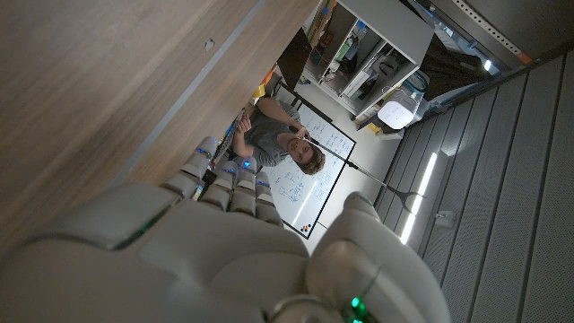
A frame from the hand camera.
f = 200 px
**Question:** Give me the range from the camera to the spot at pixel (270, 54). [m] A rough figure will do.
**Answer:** 0.50 m

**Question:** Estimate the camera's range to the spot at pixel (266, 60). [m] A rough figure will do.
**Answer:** 0.51 m

